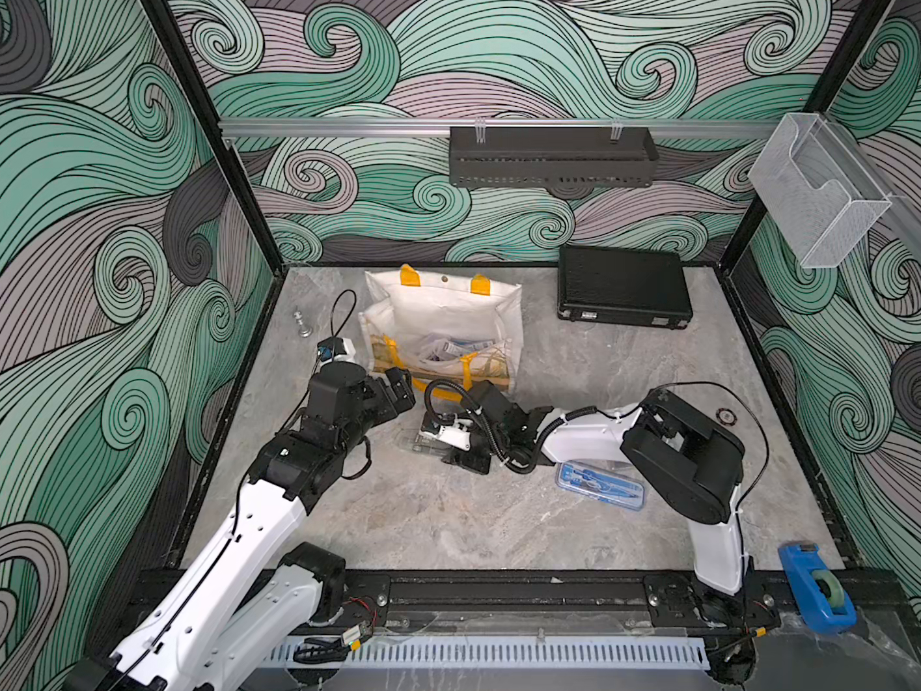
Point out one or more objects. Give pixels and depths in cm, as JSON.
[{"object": "small silver bolt", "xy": [304, 333], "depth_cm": 108.5}]
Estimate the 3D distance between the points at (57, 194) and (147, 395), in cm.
34.6
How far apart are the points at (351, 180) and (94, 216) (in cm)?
51.1
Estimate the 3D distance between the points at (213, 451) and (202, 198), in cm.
51.5
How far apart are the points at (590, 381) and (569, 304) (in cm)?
18.0
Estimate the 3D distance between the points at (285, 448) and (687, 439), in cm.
46.2
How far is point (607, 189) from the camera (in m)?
1.116
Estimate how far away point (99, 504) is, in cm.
70.1
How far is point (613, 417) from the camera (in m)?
0.567
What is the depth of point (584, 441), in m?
0.595
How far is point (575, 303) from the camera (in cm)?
107.8
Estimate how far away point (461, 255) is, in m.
1.263
